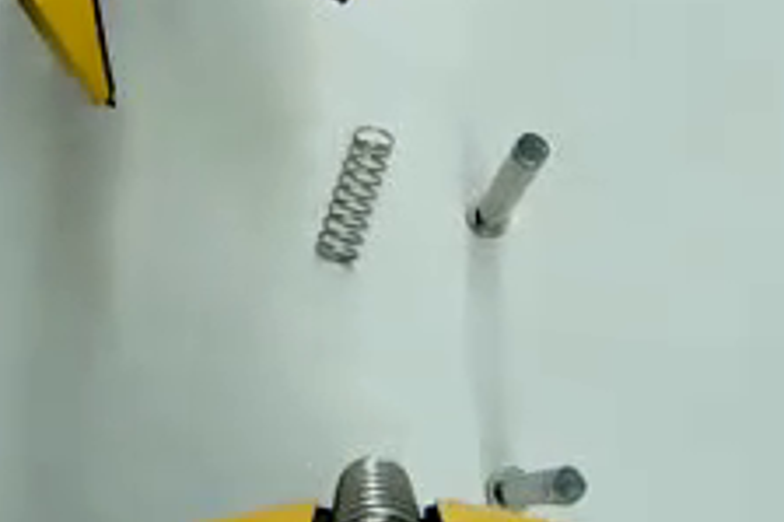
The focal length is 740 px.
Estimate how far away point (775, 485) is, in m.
0.241
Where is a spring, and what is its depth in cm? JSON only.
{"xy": [372, 148], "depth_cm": 28.2}
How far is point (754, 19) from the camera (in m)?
0.348
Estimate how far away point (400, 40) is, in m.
0.313
